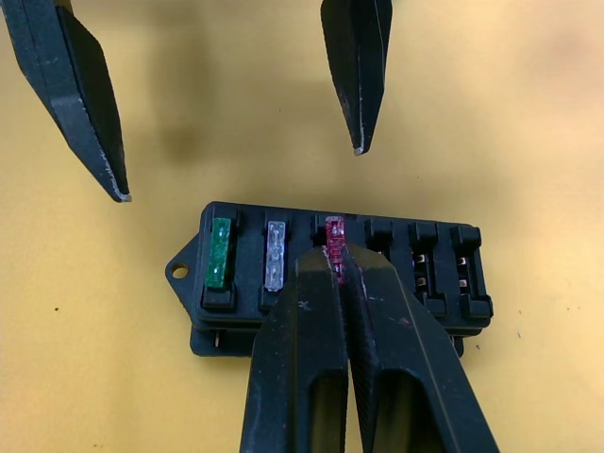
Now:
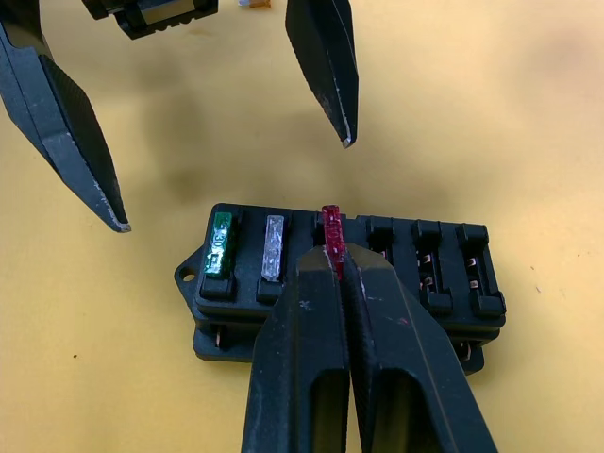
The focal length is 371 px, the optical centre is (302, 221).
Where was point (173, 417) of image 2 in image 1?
[135, 379]
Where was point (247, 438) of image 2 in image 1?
on the gripper
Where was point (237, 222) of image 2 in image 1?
moved
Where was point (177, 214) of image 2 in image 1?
[170, 174]
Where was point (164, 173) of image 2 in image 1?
[163, 125]
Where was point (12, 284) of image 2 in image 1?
out of view
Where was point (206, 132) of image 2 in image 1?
[214, 87]
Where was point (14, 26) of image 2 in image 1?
out of view
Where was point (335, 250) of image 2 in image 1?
on the gripper
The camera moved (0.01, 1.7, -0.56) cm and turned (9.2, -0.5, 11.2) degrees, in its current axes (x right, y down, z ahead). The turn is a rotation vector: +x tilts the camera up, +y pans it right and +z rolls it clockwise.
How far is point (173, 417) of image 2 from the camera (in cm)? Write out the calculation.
Same point in image 1: (135, 379)
Lens distortion: small
Corrected for the turn = (135, 379) rotated by (-9.2, 0.5, -11.2) degrees = (166, 487)
Shift in y = 487 - 417 = 70 px
Pixels from centre = 487 - 221 = 266 px
Depth = (focal length × move down - pixels from centre × move ahead) / shift = (371 × 1.7 - 266 × (-0.56)) / 70 = (630.7 - (-148.96)) / 70 = 779.66 / 70 = 11.1 cm
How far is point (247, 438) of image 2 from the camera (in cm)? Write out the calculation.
Same point in image 1: it moves with the camera, so can't triangulate
Estimated depth ≈ 5.2 cm
